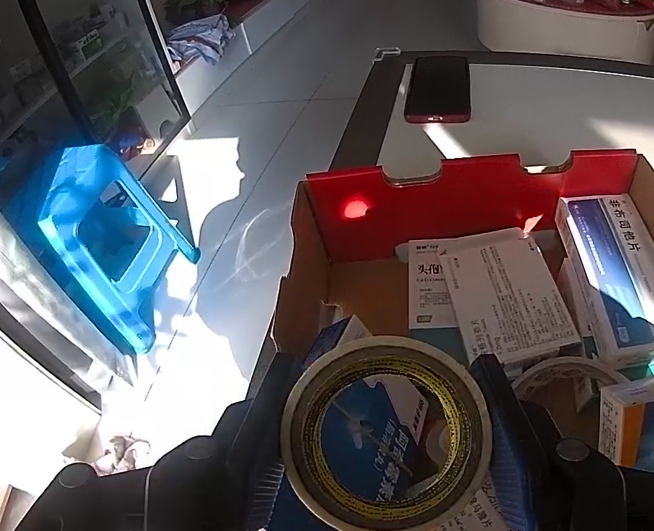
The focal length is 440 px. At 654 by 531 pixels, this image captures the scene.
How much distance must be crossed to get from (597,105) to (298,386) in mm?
435

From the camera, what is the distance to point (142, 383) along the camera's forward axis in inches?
37.36

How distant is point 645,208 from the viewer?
242 millimetres

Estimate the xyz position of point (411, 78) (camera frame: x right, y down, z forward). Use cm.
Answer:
(8.9, -20.7, 44.9)

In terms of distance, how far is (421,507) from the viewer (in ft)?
0.294

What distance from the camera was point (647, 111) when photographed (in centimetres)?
35.1

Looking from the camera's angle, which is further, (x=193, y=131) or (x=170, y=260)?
(x=193, y=131)

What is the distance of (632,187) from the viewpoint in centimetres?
25.5

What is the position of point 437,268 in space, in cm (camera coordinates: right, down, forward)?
(7.5, 0.2, 29.3)

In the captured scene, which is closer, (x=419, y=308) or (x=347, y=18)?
(x=419, y=308)

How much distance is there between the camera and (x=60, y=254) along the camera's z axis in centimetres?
79.7

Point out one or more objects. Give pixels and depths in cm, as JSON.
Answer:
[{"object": "blue stool", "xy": [109, 241], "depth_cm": 110.0}, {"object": "sunlit white tabletop", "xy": [534, 111], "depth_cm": 37.6}, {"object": "open cardboard box", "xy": [311, 269], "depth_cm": 29.4}, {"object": "dark phone", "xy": [437, 88], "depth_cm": 42.3}]

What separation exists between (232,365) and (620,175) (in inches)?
33.55

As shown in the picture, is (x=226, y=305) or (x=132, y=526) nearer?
(x=132, y=526)

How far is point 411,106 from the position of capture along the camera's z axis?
0.404 m

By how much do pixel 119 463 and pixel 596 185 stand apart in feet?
3.243

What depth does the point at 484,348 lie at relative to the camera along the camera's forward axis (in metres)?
0.238

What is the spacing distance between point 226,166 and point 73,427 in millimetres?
921
